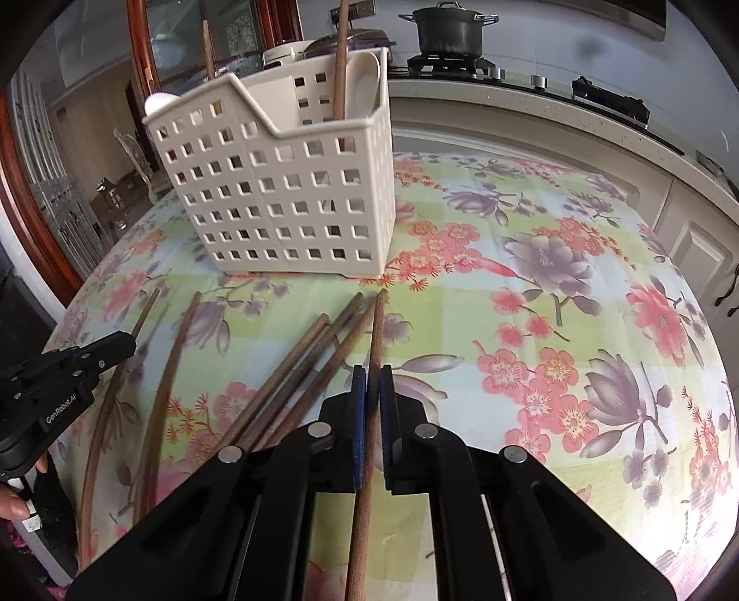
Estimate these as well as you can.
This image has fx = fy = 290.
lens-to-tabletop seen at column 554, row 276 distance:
18.3 centimetres
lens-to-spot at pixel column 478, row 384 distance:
13.8 centimetres
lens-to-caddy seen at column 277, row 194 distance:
15.2 centimetres
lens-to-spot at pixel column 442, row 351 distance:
15.5 centimetres
